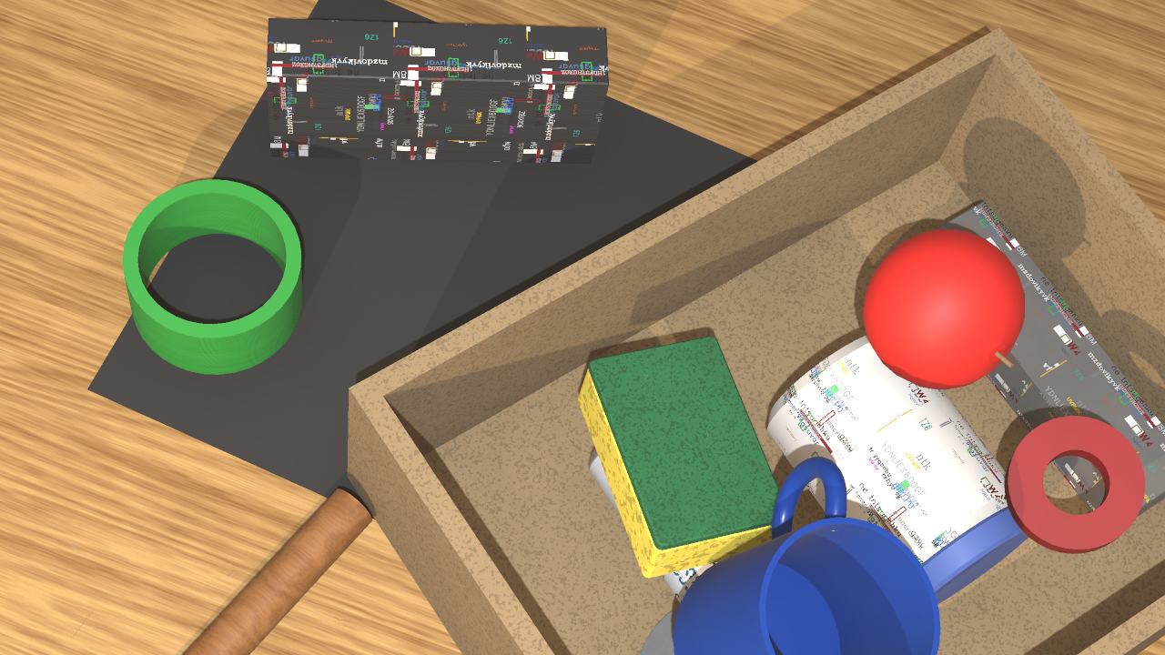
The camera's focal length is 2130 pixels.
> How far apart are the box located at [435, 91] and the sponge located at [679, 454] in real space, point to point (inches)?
10in
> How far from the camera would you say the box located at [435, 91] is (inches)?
44in
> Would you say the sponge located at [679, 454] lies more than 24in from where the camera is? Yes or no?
yes
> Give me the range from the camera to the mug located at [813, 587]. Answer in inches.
41in
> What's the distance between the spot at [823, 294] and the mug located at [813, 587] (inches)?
8in
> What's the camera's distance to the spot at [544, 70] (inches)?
44in
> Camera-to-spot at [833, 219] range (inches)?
47in
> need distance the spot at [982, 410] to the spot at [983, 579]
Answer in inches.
4in
